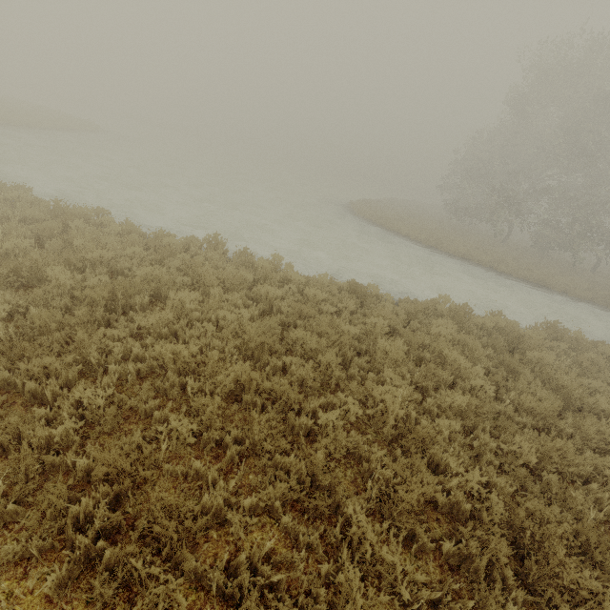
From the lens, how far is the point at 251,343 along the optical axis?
5.59m

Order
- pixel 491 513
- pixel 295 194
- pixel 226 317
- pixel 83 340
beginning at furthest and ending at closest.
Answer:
1. pixel 295 194
2. pixel 226 317
3. pixel 83 340
4. pixel 491 513

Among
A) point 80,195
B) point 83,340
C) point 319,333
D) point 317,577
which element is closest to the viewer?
point 317,577

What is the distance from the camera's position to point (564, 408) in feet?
23.5

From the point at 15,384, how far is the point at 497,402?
8.45 meters

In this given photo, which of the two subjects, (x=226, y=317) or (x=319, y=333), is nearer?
(x=226, y=317)

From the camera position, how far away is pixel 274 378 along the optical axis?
17.6ft

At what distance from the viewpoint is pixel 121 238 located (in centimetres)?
882

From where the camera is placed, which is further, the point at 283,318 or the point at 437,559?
the point at 283,318

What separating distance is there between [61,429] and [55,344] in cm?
127

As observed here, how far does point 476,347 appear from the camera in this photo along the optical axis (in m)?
7.68

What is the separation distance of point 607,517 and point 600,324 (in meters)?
14.8

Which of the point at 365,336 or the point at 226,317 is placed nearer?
the point at 226,317

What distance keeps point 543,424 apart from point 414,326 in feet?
11.8

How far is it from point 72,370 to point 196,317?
244 cm

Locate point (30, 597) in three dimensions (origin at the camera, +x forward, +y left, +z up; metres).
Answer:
(2.62, 2.36, -2.51)

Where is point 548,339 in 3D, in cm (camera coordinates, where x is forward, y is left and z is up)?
(1059, -845, -121)

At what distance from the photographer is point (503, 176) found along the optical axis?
92.5 ft

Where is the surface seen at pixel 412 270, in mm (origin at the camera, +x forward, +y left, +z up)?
(15844, -5570, 1807)

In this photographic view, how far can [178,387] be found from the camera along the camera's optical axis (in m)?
4.69

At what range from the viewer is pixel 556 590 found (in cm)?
343

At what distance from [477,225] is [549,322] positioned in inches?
1347

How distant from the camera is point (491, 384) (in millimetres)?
6840
